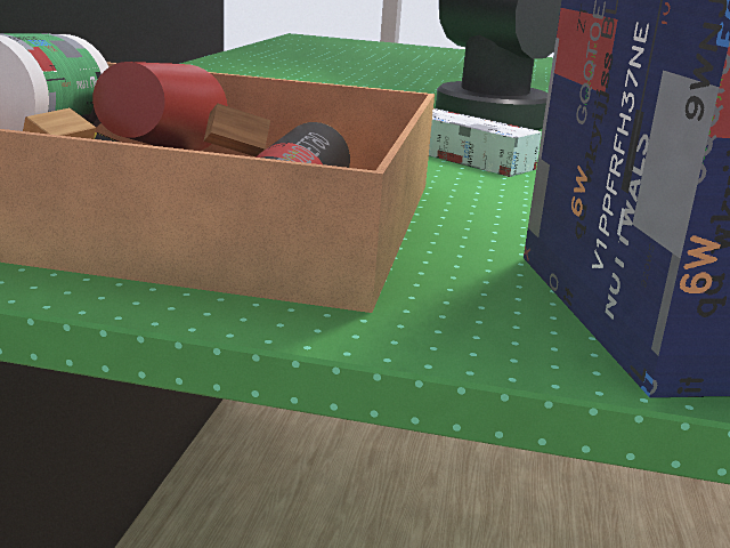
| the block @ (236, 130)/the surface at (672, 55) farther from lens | block @ (236, 130) |
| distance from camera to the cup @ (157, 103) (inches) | 20.4 |
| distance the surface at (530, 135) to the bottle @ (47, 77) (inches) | 16.1 |
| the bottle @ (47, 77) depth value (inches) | 19.2 |
